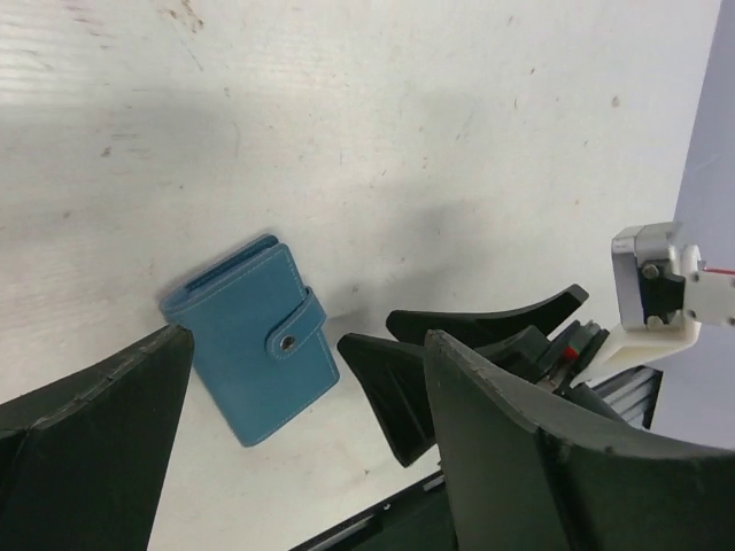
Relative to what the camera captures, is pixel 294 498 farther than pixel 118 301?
Yes

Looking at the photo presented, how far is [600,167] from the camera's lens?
0.49 metres

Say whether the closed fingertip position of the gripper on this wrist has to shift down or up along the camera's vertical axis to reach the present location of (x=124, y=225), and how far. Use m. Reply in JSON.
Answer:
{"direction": "up", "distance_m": 0.043}

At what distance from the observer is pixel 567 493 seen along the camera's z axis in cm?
6.4

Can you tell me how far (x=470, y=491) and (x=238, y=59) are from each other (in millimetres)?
227

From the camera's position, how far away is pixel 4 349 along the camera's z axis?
21.0 centimetres

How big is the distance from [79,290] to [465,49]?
0.28 meters

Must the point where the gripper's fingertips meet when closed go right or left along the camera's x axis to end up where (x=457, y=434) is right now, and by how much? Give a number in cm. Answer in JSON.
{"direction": "right", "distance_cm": 3.9}

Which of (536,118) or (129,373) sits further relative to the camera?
(536,118)

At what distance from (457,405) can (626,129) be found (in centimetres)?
48.2

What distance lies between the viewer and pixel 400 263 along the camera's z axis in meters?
0.35

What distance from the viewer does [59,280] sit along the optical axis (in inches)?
8.58

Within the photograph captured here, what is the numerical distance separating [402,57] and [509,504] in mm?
286

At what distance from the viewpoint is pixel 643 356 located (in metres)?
0.22

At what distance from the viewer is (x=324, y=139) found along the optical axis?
29.1 centimetres

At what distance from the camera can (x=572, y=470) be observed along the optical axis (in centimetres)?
6.3

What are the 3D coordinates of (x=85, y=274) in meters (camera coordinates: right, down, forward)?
(-0.134, 0.000, 0.225)

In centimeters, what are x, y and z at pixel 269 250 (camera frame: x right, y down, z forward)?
(-5.3, -1.3, 26.6)

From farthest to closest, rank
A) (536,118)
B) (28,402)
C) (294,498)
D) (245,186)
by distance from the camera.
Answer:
(536,118), (294,498), (245,186), (28,402)

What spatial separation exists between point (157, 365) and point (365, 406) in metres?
0.27

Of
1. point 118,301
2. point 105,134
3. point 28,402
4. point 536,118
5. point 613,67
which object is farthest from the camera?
point 613,67

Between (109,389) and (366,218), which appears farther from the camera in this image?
(366,218)

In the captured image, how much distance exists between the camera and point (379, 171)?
0.32m

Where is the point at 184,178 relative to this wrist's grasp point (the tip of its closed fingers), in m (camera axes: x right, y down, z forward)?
(-0.074, -0.068, 0.095)

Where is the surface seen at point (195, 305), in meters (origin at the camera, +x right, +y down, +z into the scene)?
(-0.087, 0.015, 0.244)

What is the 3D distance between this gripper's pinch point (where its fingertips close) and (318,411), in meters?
0.21

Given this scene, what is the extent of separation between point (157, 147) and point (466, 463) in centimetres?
20.2
